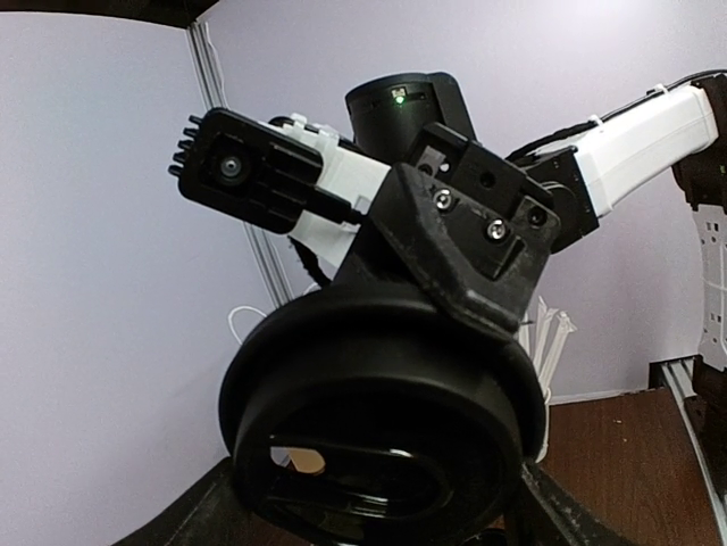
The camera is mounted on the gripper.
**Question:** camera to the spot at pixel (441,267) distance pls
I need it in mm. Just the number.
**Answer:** 82

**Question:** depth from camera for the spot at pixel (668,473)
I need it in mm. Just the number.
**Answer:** 358

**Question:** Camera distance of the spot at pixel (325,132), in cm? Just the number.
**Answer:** 15.0

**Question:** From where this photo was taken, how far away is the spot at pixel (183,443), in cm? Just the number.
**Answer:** 53.9

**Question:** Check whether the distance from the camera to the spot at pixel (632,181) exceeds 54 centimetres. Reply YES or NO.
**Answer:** NO

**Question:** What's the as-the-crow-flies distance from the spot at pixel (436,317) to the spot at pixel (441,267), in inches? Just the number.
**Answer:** 0.4

